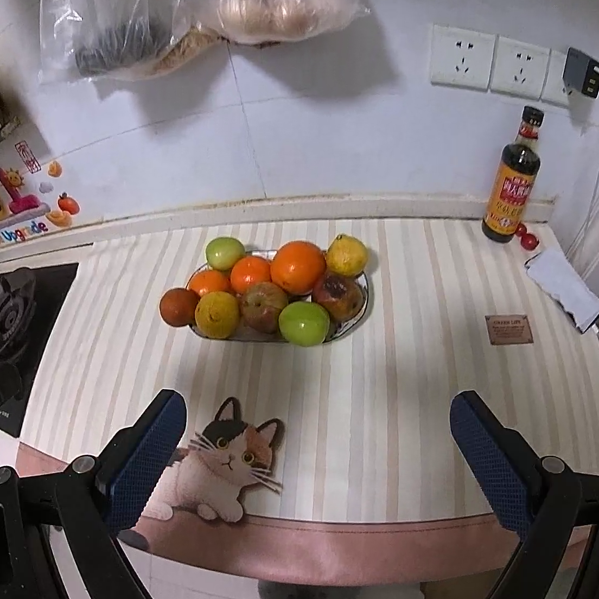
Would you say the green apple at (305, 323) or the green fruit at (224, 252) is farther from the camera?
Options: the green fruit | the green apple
the green fruit
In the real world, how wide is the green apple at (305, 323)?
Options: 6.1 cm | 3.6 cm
6.1 cm
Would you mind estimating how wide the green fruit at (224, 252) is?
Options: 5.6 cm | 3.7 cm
5.6 cm
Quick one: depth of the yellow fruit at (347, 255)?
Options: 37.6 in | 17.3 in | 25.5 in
17.3 in
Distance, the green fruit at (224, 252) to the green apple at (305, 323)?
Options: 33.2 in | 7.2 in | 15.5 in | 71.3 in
7.2 in
